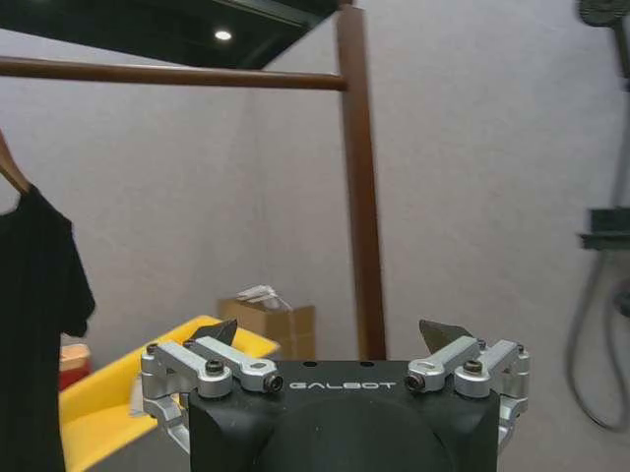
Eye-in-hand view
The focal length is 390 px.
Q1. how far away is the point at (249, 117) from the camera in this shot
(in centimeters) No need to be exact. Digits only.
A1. 147

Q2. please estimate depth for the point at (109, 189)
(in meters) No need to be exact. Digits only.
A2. 1.22

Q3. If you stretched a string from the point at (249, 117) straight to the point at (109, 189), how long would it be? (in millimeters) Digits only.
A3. 568

